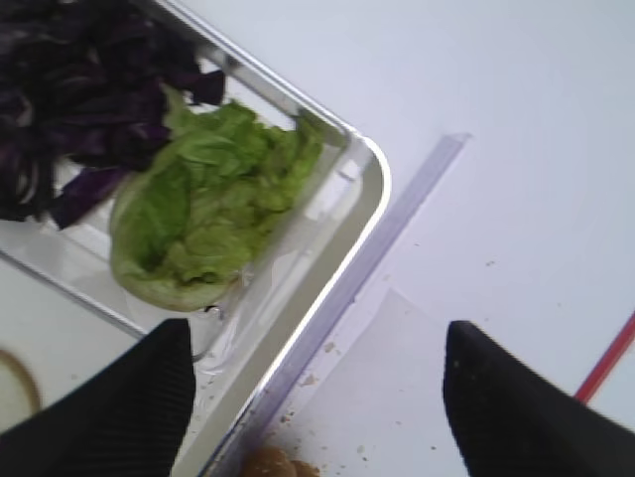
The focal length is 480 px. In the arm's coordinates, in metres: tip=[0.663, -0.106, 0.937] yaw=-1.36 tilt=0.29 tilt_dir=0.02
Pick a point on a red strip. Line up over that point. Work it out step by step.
Red strip: pixel (605, 367)
Where the gripper would land: (302, 253)
Offset right in the picture: about 0.195 m
Offset up in the picture: about -0.075 m
Picture right, in the arm's axes = (cos(yaw), sin(yaw)) = (cos(-1.36), sin(-1.36)) = (0.209, -0.978)
Picture up, in the arm's axes = (-sin(yaw), cos(yaw)) = (0.978, 0.209)
Move = offset right * picture right + offset up * picture up = 0.195 * (0.209, -0.978) + (-0.075) * (0.978, 0.209) = (-0.033, -0.206) m
Target = tip + move = (0.663, -0.106) + (-0.033, -0.206) = (0.630, -0.312) m
Distance to move = sqrt((-0.033)^2 + (-0.206)^2) = 0.209 m
Lined up already (within 0.02 m)? 0.209 >= 0.02, so no
